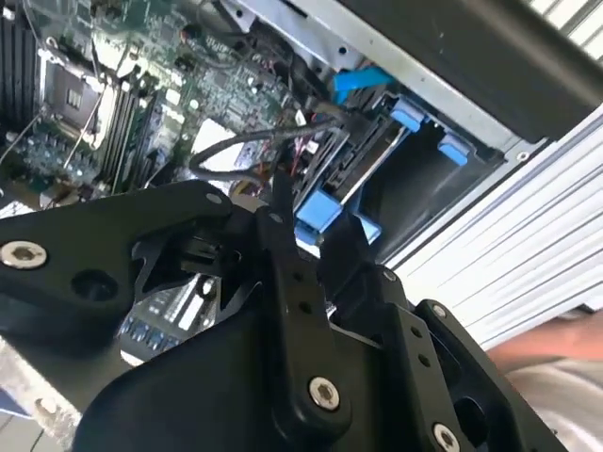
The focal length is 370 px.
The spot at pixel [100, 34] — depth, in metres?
The camera is 0.350 metres from the spot at pixel [100, 34].

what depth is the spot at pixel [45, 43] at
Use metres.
0.359 metres, roughly.

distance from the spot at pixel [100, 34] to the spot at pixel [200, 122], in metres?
About 0.120 metres apart.

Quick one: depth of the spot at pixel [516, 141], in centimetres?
I'd say 17.5 centimetres.

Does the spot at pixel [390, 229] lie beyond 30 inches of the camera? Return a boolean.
false

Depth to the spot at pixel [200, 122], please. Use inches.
I'd say 15.1 inches.

